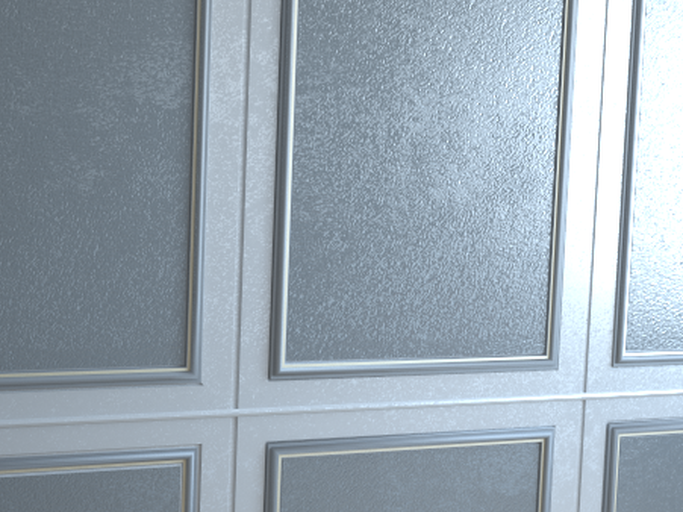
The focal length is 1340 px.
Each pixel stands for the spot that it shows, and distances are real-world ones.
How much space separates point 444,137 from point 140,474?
1.15m

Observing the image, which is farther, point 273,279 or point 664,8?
point 664,8

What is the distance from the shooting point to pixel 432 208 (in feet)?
11.4

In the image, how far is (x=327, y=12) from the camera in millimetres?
3303

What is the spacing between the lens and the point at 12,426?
10.0 ft

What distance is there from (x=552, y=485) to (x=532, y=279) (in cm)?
58

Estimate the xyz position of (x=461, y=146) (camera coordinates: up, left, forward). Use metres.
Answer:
(0.28, -0.31, 3.50)

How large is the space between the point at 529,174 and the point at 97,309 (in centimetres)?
122

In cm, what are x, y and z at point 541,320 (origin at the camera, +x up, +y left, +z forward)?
(-17, -54, 365)

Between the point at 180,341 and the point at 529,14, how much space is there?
1.26m

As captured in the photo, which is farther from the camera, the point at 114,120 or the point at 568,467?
the point at 568,467

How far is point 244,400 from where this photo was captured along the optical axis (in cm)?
330

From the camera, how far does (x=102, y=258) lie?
311 cm

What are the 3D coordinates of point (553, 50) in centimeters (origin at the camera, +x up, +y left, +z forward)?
(54, -56, 359)

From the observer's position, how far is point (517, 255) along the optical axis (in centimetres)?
360

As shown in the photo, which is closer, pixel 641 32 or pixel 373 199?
pixel 373 199

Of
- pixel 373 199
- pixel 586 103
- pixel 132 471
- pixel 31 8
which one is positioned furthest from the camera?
pixel 586 103

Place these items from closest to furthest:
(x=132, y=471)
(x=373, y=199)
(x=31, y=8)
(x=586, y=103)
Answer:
(x=31, y=8), (x=132, y=471), (x=373, y=199), (x=586, y=103)

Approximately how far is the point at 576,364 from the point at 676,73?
85 centimetres

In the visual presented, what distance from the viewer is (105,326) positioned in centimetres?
313

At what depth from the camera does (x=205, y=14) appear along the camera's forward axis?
10.3ft

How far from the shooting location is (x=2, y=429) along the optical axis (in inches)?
120

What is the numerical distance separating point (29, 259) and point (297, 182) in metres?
0.69
